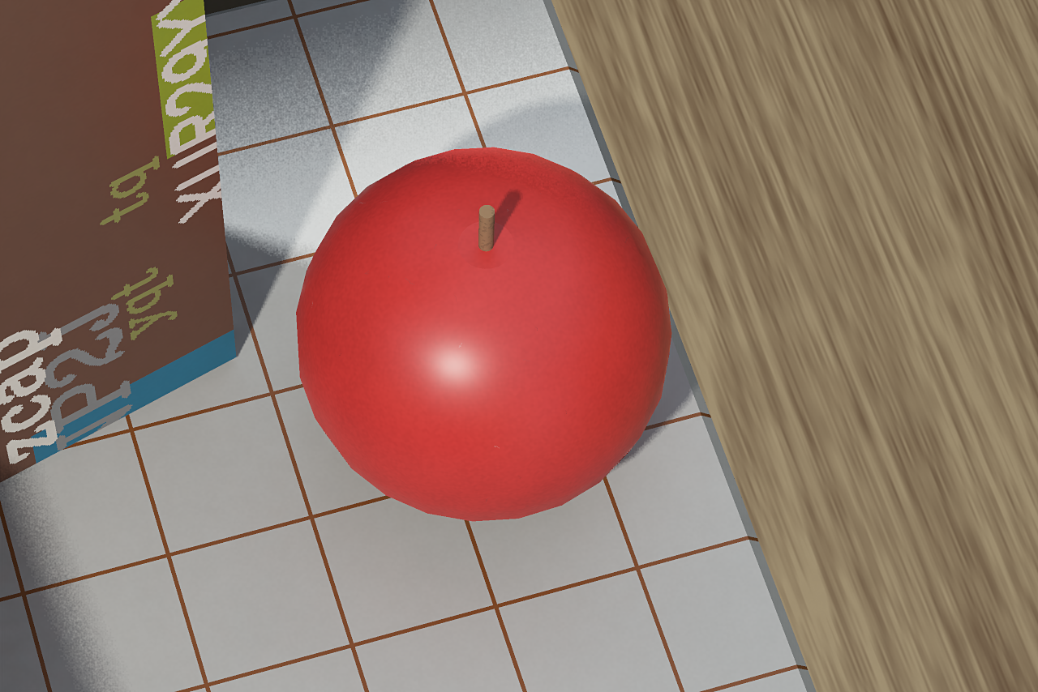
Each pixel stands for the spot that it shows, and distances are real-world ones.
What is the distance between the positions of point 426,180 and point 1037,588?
3.388 feet

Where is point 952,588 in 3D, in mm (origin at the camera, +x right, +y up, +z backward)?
(189, -106, -1593)

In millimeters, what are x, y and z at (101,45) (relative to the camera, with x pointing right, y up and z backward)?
(-62, 45, -541)

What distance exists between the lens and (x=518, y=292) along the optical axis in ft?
1.918

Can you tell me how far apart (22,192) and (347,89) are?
12.2 cm

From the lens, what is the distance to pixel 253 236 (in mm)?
655

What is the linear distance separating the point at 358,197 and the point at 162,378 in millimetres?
52

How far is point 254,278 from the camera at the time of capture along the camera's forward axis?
651mm

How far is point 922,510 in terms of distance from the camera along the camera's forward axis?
1612mm

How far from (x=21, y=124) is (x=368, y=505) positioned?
0.374 ft

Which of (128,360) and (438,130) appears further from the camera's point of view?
(438,130)

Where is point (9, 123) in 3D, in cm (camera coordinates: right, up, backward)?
(-7.6, 3.3, -54.3)

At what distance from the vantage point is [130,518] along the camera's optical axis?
0.627 meters

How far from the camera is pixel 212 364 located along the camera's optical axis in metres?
0.639

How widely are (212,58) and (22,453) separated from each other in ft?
0.299

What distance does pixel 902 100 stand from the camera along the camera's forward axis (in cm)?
171.9

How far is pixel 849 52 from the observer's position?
1732 millimetres

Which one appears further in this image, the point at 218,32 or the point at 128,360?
the point at 218,32

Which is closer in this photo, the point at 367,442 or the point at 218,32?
the point at 367,442

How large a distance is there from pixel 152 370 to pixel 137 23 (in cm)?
10.1

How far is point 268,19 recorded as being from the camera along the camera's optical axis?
679 millimetres
